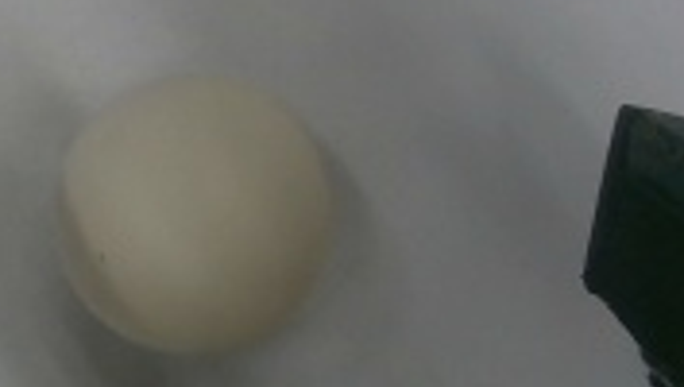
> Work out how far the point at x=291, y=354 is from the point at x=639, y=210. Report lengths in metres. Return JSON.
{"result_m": 0.070}
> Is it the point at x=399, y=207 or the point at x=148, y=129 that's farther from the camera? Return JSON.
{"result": "point at x=399, y=207"}
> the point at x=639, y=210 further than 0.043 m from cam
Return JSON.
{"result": true}
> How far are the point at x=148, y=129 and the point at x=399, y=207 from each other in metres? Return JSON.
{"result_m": 0.056}
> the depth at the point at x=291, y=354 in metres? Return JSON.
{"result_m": 0.145}
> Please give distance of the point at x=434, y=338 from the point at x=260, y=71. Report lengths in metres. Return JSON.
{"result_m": 0.054}
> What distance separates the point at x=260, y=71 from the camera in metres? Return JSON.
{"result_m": 0.148}
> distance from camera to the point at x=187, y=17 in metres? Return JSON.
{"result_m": 0.145}
